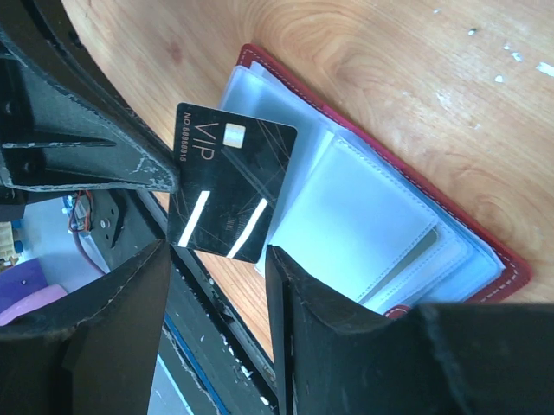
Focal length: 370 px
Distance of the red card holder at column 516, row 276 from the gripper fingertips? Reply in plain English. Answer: Around 107 mm to the red card holder at column 516, row 276.
